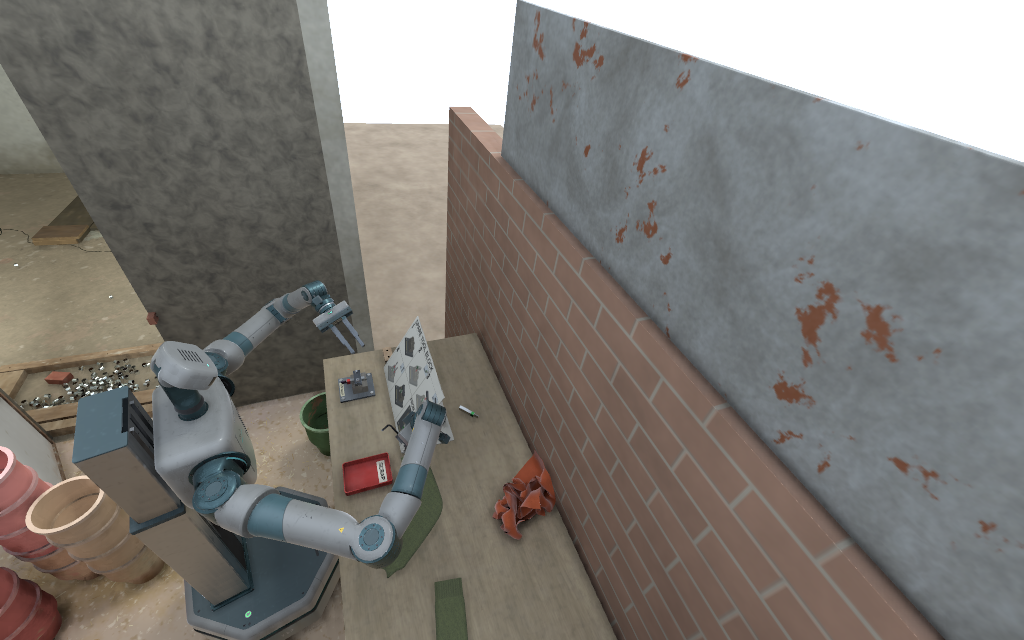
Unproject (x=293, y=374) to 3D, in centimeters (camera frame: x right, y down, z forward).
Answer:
(-131.9, 32.9, 250.6)

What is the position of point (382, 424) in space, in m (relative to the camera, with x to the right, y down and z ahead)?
(-0.484, 0.391, 1.554)

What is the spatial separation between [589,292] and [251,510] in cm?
97.2

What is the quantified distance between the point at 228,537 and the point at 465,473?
93.8 centimetres

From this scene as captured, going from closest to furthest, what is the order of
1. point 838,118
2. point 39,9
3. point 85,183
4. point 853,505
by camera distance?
point 838,118, point 853,505, point 39,9, point 85,183

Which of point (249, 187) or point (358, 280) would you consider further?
point (358, 280)

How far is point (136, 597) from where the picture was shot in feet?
5.786

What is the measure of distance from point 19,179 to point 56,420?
3628mm

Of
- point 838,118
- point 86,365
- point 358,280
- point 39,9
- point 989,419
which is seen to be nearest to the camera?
point 989,419

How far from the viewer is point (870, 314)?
1.611 ft

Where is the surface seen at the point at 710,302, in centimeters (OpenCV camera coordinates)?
(33.8, -3.0, 70.7)

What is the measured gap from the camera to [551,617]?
3.799 ft

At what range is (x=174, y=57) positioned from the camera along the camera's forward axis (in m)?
1.423

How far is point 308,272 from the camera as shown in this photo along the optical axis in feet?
6.937

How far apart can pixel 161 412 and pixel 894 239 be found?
1559 millimetres

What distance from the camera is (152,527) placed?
1156 mm

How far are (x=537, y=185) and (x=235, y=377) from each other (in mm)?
2130

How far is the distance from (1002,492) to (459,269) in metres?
1.921

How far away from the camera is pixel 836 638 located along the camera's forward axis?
561mm

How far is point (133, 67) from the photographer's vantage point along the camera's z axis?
1.402m

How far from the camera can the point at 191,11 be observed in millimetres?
1367

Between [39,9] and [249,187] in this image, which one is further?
[249,187]

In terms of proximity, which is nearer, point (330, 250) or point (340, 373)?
point (340, 373)
